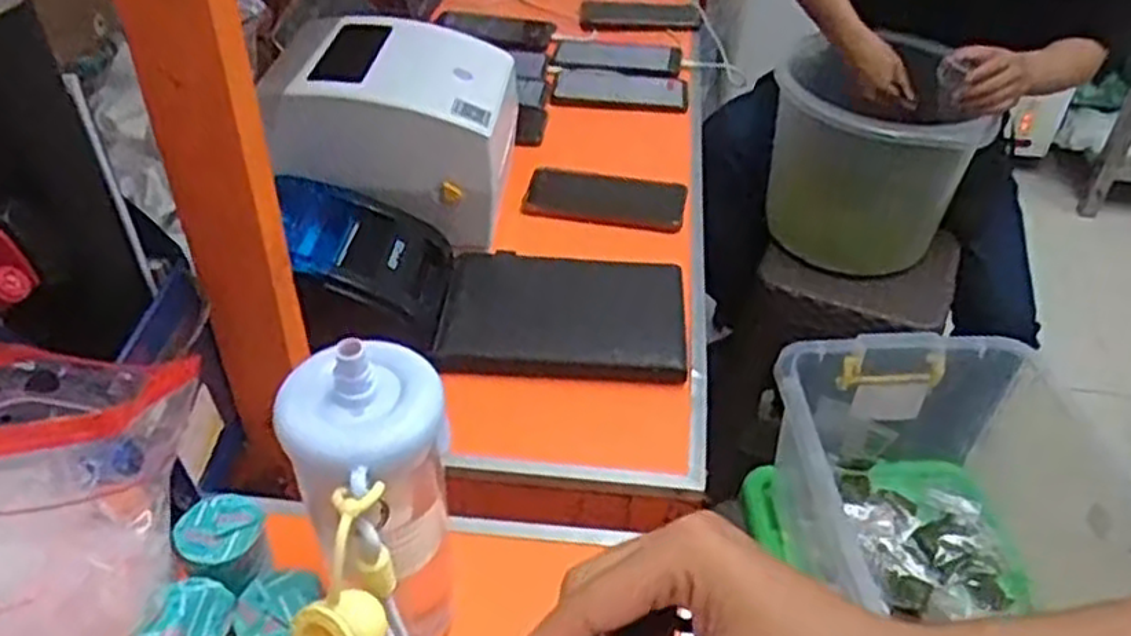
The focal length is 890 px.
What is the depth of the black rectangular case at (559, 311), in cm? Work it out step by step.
Edge pixels: (442, 312), (684, 325)
Real span ≈ 21.0 cm
Span in the image = √((684 - 442)² + (325 - 312)²) = 242 px
Depth = focal length × real span / span in the image = 890 × 21.0 / 242 = 77.2 cm
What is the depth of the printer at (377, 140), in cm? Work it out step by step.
Edge pixels: (260, 110), (519, 110)
Real span ≈ 24.6 cm
Span in the image = 519 - 260 = 259 px
Depth = focal length × real span / span in the image = 890 × 24.6 / 259 = 84.5 cm
